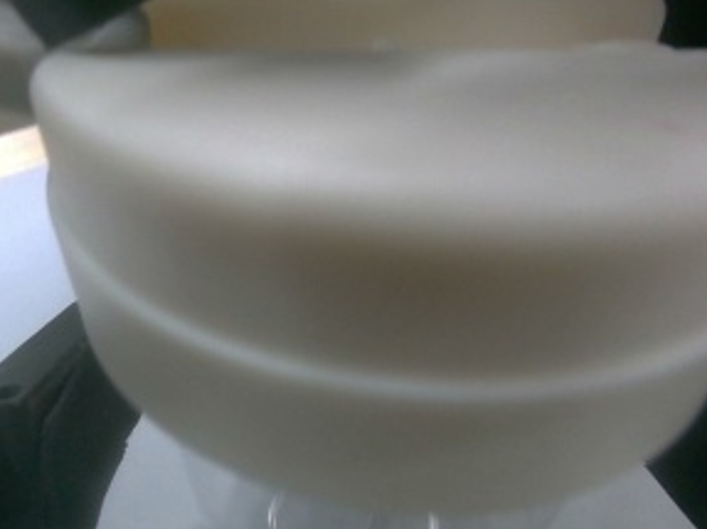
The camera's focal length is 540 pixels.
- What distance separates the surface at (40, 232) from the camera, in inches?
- 8.6 in
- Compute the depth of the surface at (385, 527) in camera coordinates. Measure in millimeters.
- 131 mm
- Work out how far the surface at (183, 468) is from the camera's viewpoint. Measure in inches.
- 5.5 in
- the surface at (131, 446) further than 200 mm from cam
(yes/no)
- no
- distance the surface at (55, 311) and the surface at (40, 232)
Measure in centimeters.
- 5.4 cm
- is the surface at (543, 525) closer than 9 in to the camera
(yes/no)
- yes
